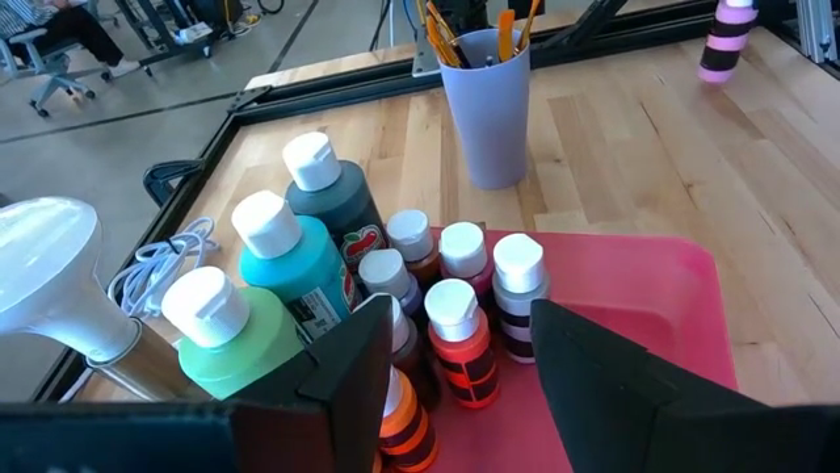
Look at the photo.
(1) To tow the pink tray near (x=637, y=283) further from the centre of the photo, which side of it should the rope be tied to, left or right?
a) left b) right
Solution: b
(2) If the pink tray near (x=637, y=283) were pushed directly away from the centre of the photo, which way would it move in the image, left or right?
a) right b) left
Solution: a
